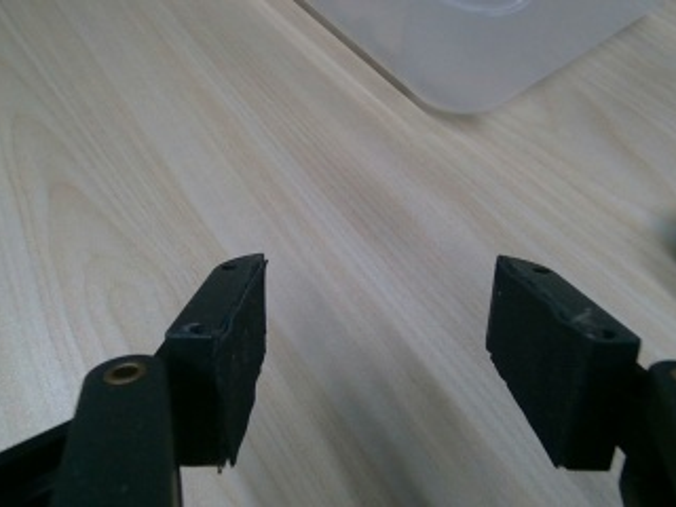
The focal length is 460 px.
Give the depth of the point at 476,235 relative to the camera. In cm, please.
15.2 cm

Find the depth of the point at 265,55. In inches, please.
7.7 in

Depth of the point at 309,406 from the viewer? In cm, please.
12.6 cm

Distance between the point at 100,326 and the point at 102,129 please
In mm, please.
83 mm

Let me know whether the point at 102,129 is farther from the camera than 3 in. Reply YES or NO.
YES

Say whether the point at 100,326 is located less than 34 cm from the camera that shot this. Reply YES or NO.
YES

